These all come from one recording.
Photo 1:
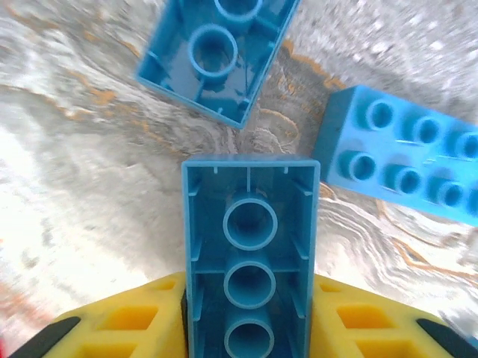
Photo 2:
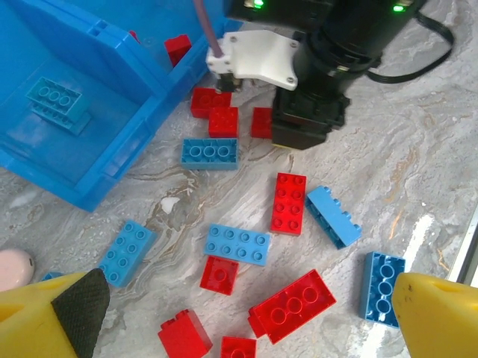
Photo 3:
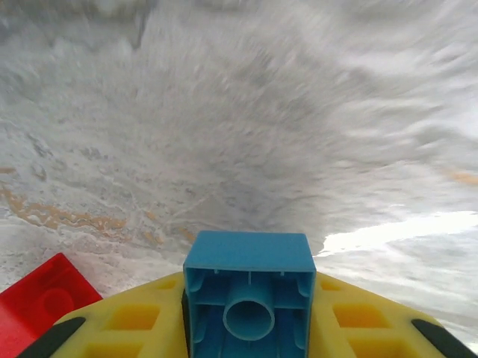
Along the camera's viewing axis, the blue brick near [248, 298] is 2.8 inches out.
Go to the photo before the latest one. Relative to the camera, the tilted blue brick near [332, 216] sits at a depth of 11.4 inches.
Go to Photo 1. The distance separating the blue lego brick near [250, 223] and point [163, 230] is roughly 1.5 inches.
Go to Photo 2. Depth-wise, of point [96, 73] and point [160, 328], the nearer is point [160, 328].
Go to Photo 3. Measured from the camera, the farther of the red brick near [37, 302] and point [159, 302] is the red brick near [37, 302].
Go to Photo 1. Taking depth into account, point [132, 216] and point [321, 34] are 3.6 inches apart.
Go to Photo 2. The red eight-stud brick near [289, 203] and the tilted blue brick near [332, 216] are 1.8 inches apart.
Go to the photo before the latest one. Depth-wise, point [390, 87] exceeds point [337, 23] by 7.0 inches.
